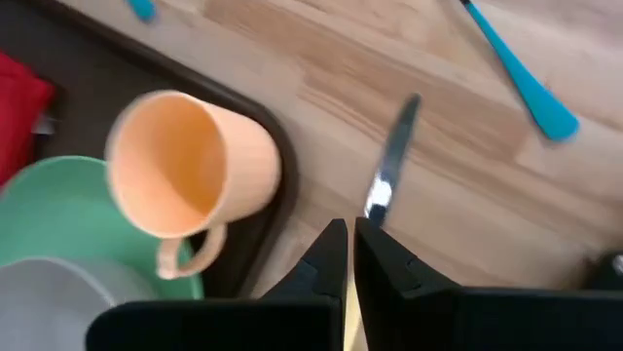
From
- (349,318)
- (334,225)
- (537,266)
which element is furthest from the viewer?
(349,318)

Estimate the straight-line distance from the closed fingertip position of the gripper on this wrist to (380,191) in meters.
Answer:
0.128

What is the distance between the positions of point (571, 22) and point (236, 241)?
281 mm

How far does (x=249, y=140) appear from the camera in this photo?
0.201 meters

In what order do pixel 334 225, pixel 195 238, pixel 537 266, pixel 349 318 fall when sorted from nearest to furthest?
pixel 334 225 < pixel 537 266 < pixel 349 318 < pixel 195 238

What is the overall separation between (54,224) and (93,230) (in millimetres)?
46

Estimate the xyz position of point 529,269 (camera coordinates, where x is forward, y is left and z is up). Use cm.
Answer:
(20.5, -13.9, -6.0)

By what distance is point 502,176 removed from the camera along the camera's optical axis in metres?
0.209

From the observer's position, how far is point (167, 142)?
220 mm

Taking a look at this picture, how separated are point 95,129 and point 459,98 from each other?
334mm

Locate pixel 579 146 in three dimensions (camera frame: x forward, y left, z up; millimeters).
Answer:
(196, -165, 19)

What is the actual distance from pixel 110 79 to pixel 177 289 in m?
0.213

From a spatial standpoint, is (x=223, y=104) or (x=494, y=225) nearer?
(x=494, y=225)

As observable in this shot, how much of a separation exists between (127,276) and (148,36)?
22.0 cm

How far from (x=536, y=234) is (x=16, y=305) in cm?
40.7

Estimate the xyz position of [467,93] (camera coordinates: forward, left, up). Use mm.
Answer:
(215, -103, 58)

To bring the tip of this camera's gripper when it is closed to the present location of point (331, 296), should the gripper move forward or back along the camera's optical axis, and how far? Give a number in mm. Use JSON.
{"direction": "back", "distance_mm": 52}

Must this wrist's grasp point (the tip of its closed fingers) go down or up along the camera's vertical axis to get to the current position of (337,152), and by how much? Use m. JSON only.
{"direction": "up", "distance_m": 0.038}

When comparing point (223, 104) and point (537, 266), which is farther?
point (223, 104)

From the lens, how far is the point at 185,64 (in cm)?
28.3

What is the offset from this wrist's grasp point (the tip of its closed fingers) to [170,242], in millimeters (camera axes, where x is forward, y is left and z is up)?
(83, 101, -21)

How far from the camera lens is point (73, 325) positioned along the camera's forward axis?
0.961 ft

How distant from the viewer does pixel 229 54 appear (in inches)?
10.62

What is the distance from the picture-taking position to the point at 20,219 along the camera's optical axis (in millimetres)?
307

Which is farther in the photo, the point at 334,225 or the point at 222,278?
the point at 222,278

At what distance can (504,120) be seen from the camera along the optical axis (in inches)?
8.20

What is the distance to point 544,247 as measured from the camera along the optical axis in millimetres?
202
